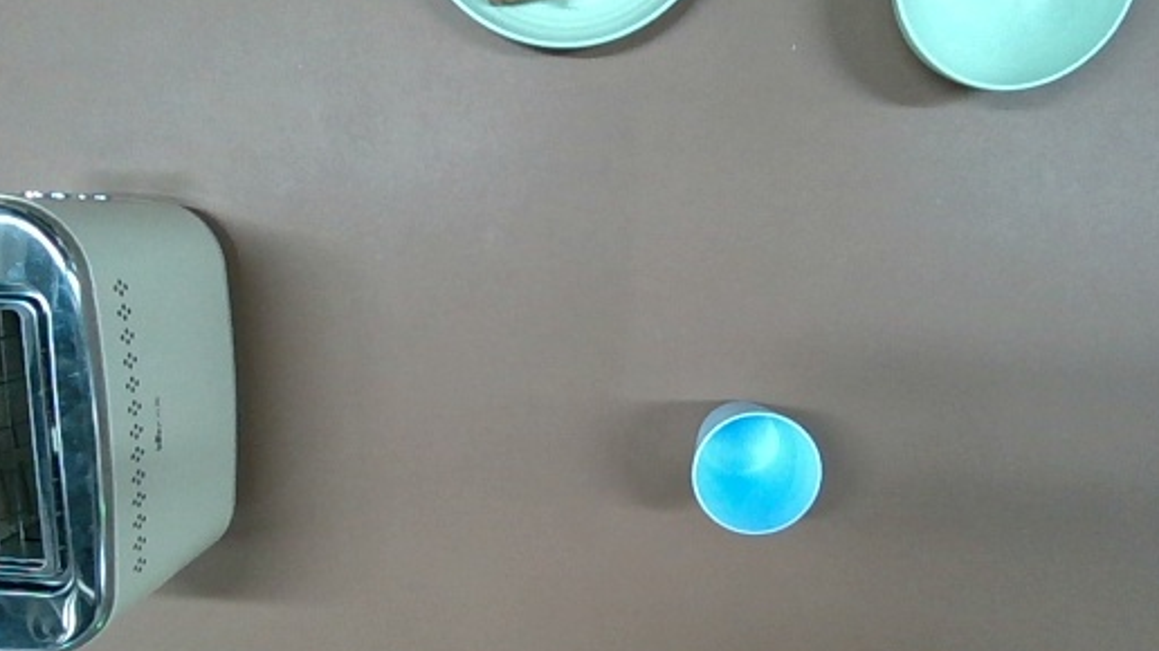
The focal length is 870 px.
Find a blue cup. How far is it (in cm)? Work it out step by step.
Position in the image: (755, 477)
Endpoints: (735, 530), (774, 415)
Span in the image = √((774 - 735)² + (530 - 415)²) = 121 px
Real span ≈ 8.0 cm
Distance = focal length · real span / span in the image = 870 · 8.0 / 121 = 57.5 cm
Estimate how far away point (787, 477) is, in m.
0.56
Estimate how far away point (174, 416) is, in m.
0.53
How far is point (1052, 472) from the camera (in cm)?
59.7
